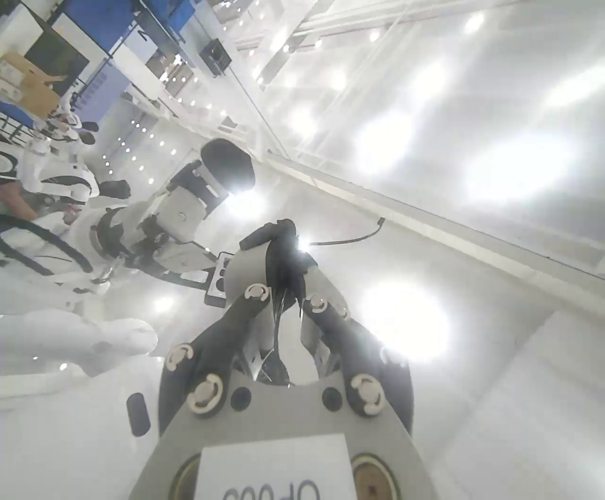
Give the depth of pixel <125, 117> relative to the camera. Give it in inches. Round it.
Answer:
247 in
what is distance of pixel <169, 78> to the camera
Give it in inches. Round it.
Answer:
233 in
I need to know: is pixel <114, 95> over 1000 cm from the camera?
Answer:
no
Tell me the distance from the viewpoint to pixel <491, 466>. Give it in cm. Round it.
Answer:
343 cm
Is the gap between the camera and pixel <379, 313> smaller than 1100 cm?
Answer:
yes
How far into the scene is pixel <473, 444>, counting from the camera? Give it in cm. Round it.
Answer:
358 cm
